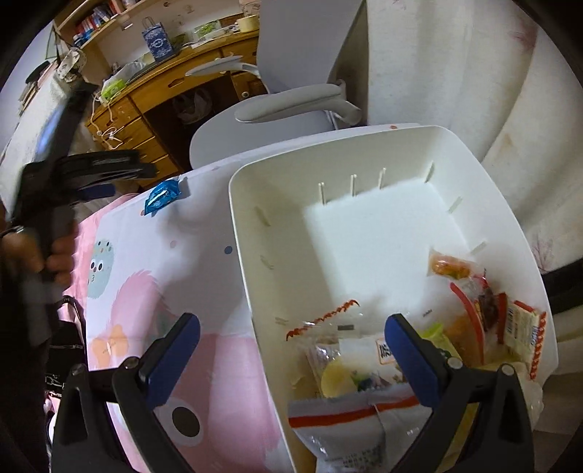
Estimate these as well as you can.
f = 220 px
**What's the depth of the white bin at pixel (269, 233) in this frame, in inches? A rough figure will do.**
10 in

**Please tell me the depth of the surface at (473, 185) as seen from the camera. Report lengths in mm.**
170 mm

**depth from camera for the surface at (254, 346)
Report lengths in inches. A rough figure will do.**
8 in

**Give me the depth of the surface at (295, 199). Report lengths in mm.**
240 mm

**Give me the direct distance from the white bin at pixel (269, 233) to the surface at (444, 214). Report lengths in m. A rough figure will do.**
0.22 m

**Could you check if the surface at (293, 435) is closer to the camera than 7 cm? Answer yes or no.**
No

